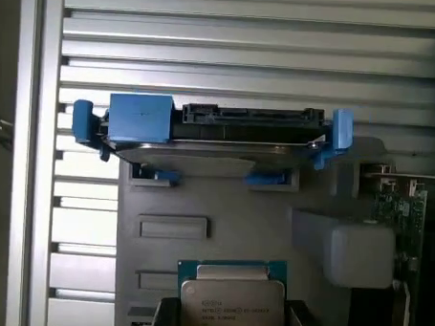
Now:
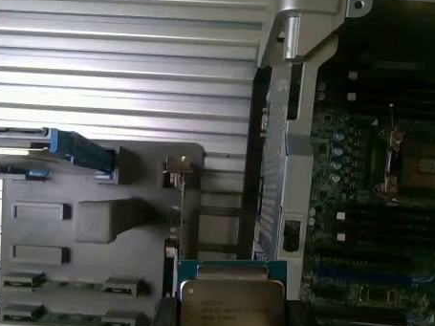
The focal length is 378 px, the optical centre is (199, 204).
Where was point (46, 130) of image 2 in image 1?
[313, 113]
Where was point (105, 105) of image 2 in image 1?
[255, 88]
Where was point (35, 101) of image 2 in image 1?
[161, 83]
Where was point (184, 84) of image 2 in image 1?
[360, 61]
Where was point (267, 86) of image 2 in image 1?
out of view
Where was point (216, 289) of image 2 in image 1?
moved
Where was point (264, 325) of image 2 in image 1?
moved
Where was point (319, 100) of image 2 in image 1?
out of view
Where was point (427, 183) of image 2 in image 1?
out of view
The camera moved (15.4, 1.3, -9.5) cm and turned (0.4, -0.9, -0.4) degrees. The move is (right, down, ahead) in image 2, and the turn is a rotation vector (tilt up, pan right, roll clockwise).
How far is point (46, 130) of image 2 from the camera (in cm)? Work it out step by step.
Same point in image 1: (313, 113)
Lens distortion: small
With the camera's turn undone = (313, 113) rotated by (-0.4, 0.9, 0.4) degrees = (320, 116)
Parallax in x = 320 - 46 = 274 px
Pixels from centre = 320 - 199 = 121 px
Depth = (focal length * move right - pixels from centre * move ahead) / parallax = (378 * 15.4 - 121 * (-9.5)) / 274 = (5821.2 - (-1149.5)) / 274 = 6970.7 / 274 = 25.4 cm
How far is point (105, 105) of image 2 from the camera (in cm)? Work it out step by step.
Same point in image 1: (255, 88)
Lens distortion: small
With the camera's turn undone = (255, 88) rotated by (-0.4, 0.9, 0.4) degrees = (262, 91)
Parallax in x = 262 - 105 = 157 px
Pixels from centre = 262 - 199 = 63 px
Depth = (focal length * move right - pixels from centre * move ahead) / parallax = (378 * 15.4 - 63 * (-9.5)) / 157 = (5821.2 - (-598.5)) / 157 = 6419.7 / 157 = 40.9 cm
